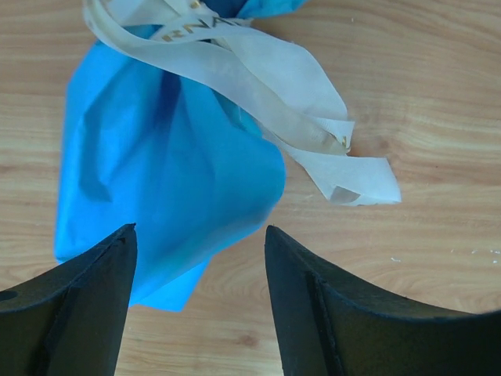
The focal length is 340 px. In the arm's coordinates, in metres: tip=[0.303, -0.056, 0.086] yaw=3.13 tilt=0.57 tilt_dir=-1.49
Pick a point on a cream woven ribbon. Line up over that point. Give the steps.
Cream woven ribbon: at (257, 68)
Where the gripper would land: (206, 181)
Gap right in the image ≈ 0.023 m
Gap up in the image ≈ 0.068 m
Image right, in the arm's axes = (cos(yaw), sin(yaw)) = (cos(3.13), sin(3.13)) = (-1.000, 0.012)
Image up, in the arm's axes = (-sin(yaw), cos(yaw)) = (-0.012, -1.000)
Move = gap right * image right + gap up * image up = 0.023 * (-1.000, 0.012) + 0.068 * (-0.012, -1.000) = (-0.024, -0.068) m
Target = tip + move = (0.303, -0.056) + (-0.024, -0.068) = (0.279, -0.124) m
Length of the move = sqrt((-0.024)^2 + (-0.068)^2) = 0.072 m
Already lined up (within 0.02 m)? 0.072 >= 0.02, so no
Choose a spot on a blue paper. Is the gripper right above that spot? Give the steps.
Blue paper: at (172, 168)
Where the gripper would land: (206, 181)
Gap right in the image ≈ -0.015 m
Gap up in the image ≈ 0.022 m
Image right, in the arm's axes = (cos(yaw), sin(yaw)) = (cos(3.13), sin(3.13)) = (-1.000, 0.012)
Image up, in the arm's axes = (-sin(yaw), cos(yaw)) = (-0.012, -1.000)
Move = gap right * image right + gap up * image up = -0.015 * (-1.000, 0.012) + 0.022 * (-0.012, -1.000) = (0.015, -0.022) m
Target = tip + move = (0.303, -0.056) + (0.015, -0.022) = (0.318, -0.078) m
Length of the move = sqrt(0.015^2 + (-0.022)^2) = 0.027 m
Lined up (within 0.02 m)? 0.027 >= 0.02, so no
